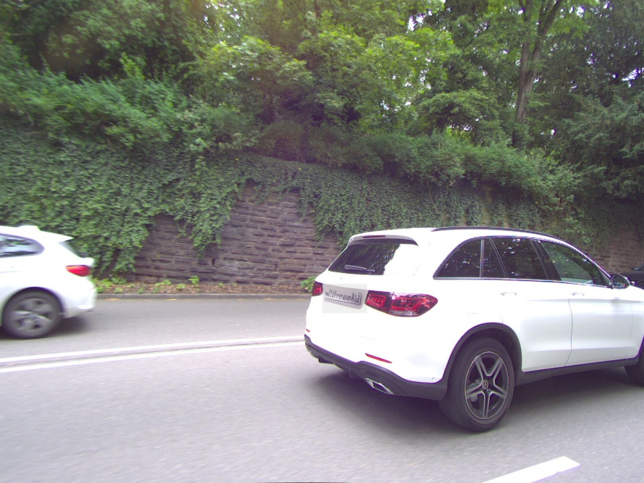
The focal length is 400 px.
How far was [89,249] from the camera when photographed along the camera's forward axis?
18.6 ft

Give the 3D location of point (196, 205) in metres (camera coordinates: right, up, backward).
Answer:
(-3.35, 0.93, -10.47)

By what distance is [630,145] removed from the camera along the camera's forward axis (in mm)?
14994

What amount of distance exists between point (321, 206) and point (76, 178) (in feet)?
21.3

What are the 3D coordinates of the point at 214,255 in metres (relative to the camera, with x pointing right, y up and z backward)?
(-2.99, -0.37, -10.89)

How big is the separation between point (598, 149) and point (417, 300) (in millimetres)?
16642

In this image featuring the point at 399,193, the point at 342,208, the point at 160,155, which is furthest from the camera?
the point at 399,193

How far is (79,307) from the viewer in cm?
547

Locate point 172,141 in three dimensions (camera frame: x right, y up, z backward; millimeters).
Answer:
(-3993, 2576, -10494)

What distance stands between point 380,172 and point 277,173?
18.6 feet

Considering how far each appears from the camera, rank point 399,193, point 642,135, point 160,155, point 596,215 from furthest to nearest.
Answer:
point 596,215 > point 642,135 > point 399,193 > point 160,155

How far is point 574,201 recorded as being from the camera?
666 inches

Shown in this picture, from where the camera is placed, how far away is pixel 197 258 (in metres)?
10.6

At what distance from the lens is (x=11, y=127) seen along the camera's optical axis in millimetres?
8667

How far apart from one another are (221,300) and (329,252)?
22.1ft

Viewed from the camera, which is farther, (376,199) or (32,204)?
(376,199)

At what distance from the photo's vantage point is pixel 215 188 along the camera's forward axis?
35.2ft

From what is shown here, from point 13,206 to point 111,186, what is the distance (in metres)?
2.02

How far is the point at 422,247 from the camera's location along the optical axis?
3.10 meters

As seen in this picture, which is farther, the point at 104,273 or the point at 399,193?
the point at 399,193

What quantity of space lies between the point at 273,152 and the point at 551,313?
1048 centimetres

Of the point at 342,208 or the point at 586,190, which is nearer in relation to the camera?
the point at 342,208

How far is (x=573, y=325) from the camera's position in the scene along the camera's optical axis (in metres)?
3.88
